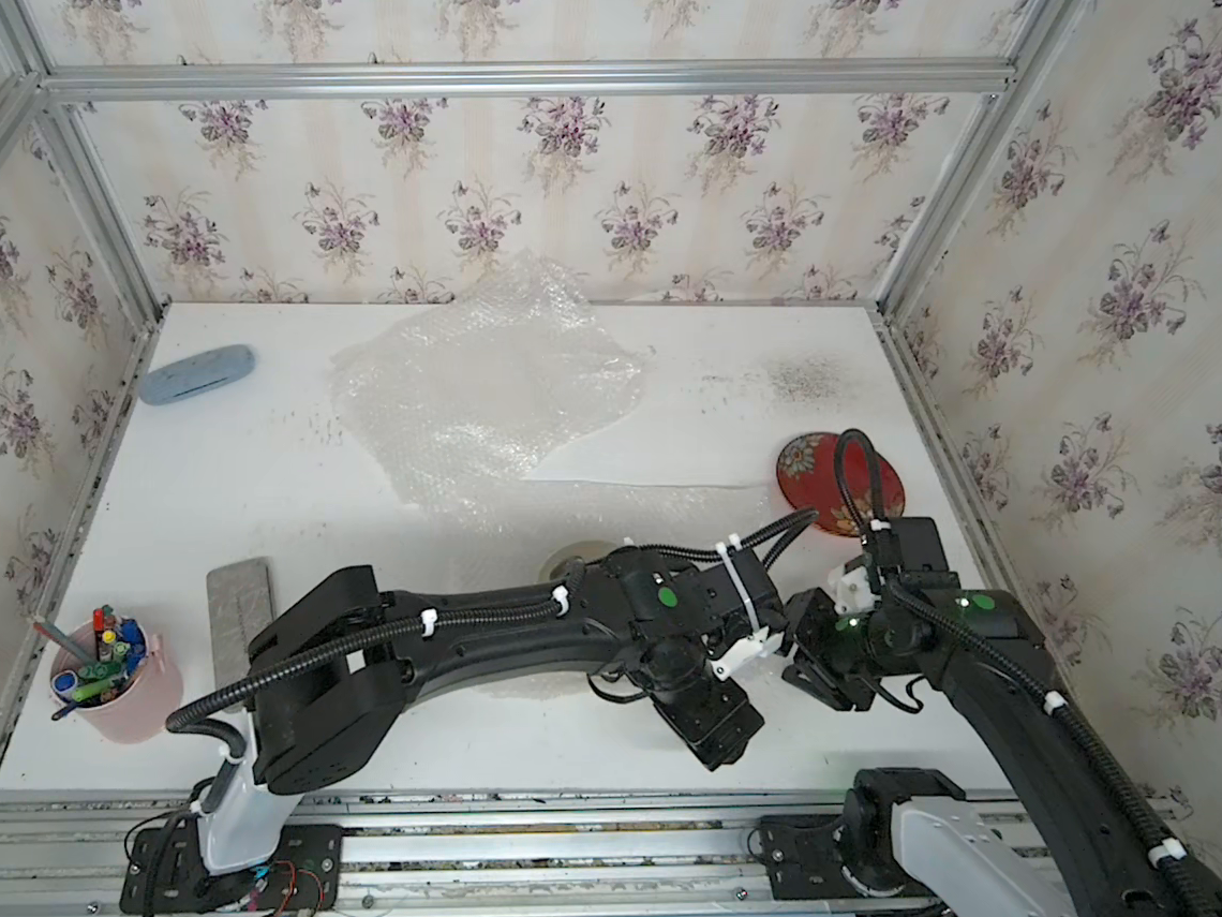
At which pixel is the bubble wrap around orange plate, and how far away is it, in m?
(519, 354), 1.145 m
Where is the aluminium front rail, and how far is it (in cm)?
(416, 857), 76.0 cm
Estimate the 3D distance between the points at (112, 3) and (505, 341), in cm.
64.7
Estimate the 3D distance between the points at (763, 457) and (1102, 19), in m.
0.620
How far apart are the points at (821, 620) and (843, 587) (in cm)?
6.4
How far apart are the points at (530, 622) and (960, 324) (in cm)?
92.4
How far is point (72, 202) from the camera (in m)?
1.051
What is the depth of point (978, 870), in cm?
55.4
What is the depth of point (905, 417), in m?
1.113
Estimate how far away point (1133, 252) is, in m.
0.835
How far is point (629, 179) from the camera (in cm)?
111.3
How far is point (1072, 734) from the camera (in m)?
0.492
